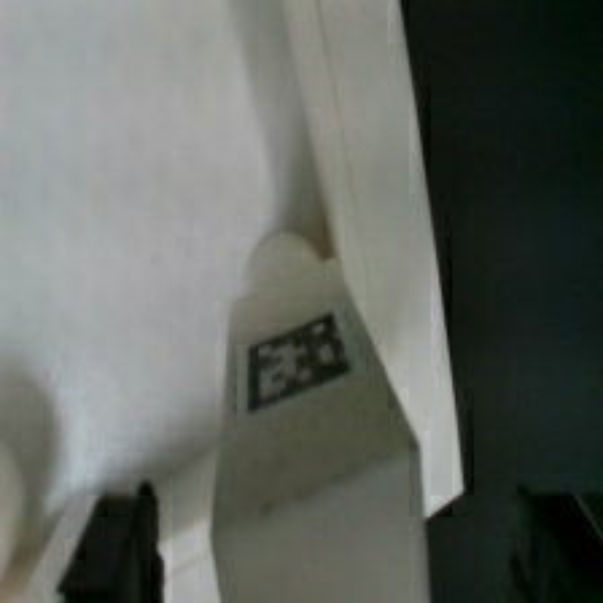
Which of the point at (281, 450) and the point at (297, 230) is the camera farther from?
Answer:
The point at (297, 230)
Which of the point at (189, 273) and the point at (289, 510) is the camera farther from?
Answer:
The point at (189, 273)
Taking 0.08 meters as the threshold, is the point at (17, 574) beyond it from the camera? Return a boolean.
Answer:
True
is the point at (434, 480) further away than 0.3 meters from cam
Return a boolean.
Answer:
False
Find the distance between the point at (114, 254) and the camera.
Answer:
~0.14 meters
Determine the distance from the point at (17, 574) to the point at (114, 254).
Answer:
~0.07 meters
